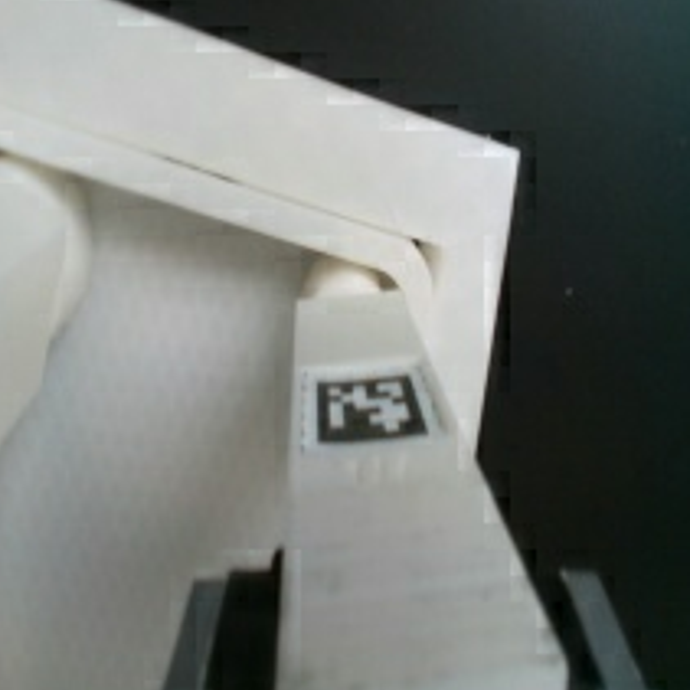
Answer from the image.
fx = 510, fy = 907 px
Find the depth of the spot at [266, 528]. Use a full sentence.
Seen from the camera, the spot at [266, 528] lies at a depth of 20.1 cm.

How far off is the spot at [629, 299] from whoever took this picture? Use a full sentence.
From the viewpoint of this photo, the spot at [629, 299] is 20.2 cm away.

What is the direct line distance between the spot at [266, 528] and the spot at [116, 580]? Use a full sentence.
The vector from the spot at [266, 528] to the spot at [116, 580] has a length of 5.7 cm.

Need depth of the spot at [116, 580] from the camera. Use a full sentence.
From the look of it, the spot at [116, 580] is 19.9 cm from the camera.

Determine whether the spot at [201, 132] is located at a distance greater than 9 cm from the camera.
yes

